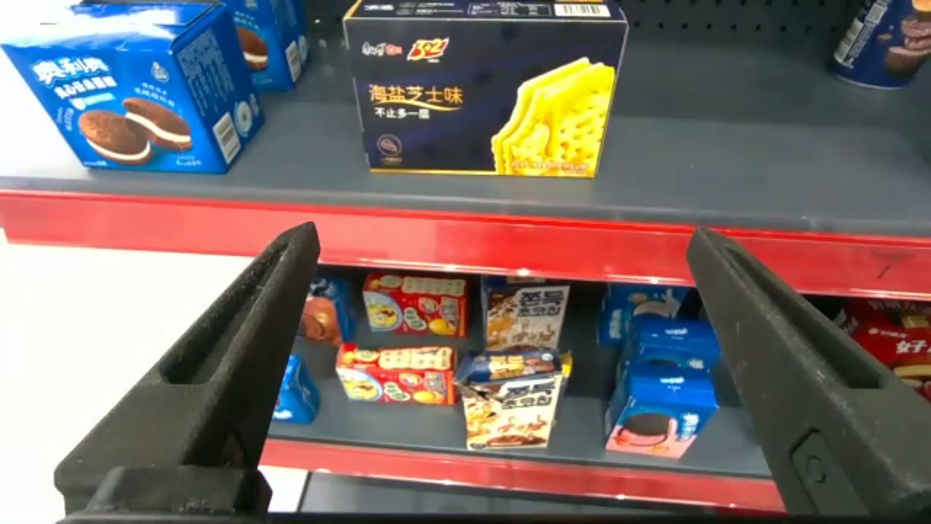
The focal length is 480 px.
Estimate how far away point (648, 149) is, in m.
0.353
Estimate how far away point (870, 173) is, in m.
0.332
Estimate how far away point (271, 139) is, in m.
0.356
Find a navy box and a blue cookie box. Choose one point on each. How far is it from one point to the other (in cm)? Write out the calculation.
Navy box: pixel (486, 74), depth ≈ 27.9 cm
Blue cookie box: pixel (108, 53), depth ≈ 27.3 cm
Offset across the image ≈ 22.0 cm
Depth offset = 27.9 - 27.3 = 0.6 cm
Total distance = √(offset across the image² + depth offset²) = √(22.0² + 0.6²) = 22.0 cm
